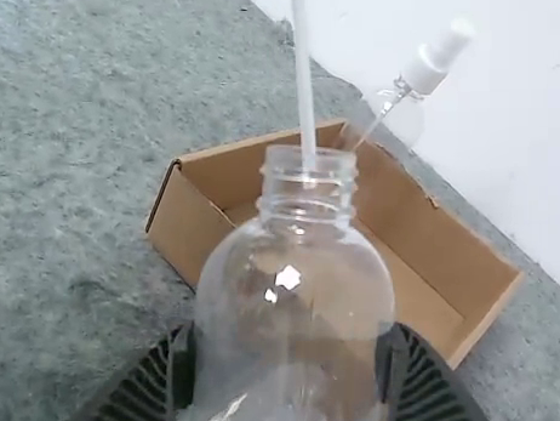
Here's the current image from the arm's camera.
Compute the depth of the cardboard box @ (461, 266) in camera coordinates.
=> It's about 35.0 cm away.
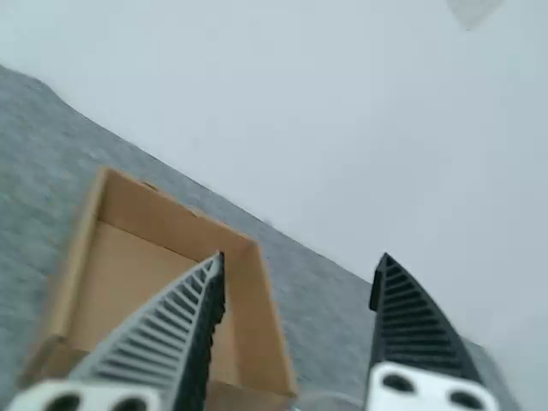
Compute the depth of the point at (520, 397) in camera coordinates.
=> It's about 74.7 cm away.
